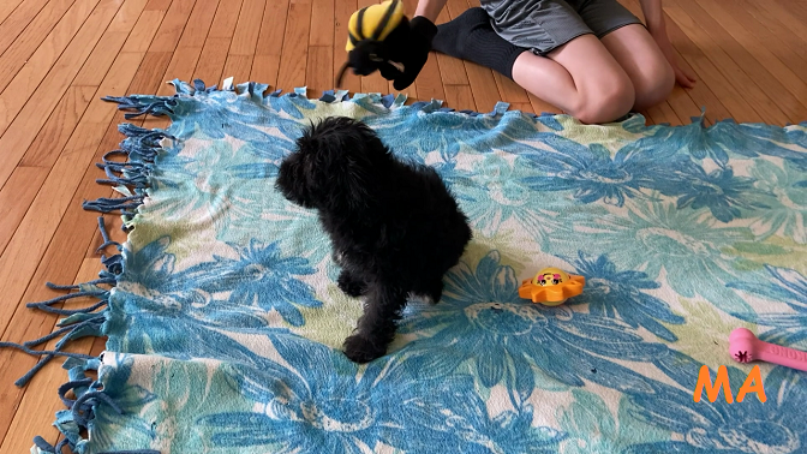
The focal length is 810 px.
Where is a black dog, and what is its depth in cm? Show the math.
Pixel: (375, 222)
Opposite edges: (327, 119), (394, 335)
Apparent size = √((394 - 327)² + (335 - 119)²) = 226 px
Actual size ≈ 28.0 cm
Distance from the camera = focal length × actual size / apparent size = 810 × 28.0 / 226 = 100.4 cm
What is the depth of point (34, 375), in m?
1.028
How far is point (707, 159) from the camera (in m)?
1.451
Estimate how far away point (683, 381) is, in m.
1.055
